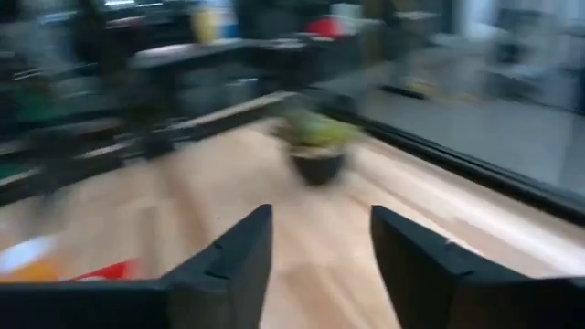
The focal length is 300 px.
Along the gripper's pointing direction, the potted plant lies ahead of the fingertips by 0.307 m.
